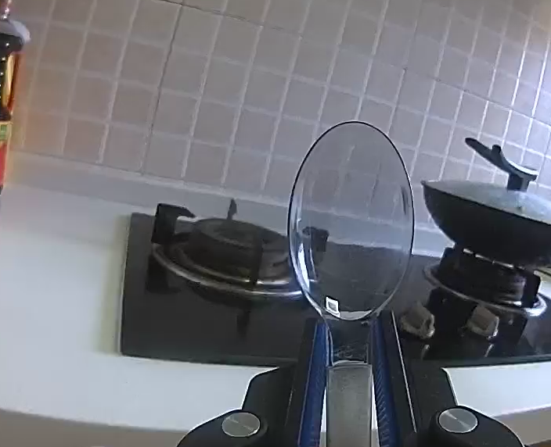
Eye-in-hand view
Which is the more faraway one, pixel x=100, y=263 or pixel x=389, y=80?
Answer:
pixel x=389, y=80
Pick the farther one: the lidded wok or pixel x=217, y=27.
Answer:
pixel x=217, y=27
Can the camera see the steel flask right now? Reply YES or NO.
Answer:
NO
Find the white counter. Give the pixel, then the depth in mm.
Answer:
x=23, y=320, 358 mm
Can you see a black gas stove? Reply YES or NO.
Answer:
YES
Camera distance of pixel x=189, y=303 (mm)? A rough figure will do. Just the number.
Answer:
470
